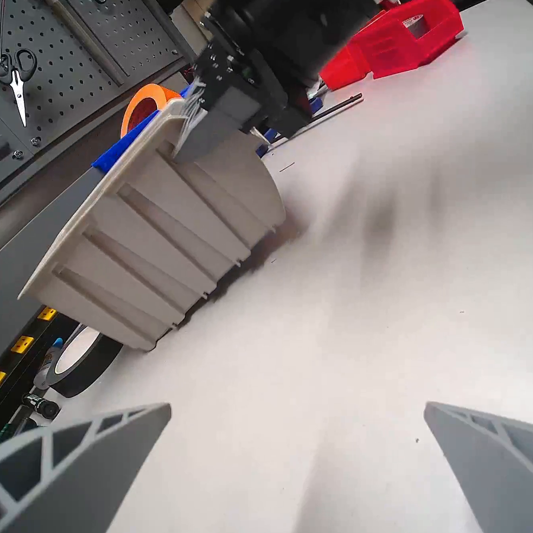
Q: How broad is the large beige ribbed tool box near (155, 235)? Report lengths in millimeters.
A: 128 millimeters
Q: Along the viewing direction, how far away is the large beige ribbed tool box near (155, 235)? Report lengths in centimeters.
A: 30.4 centimeters
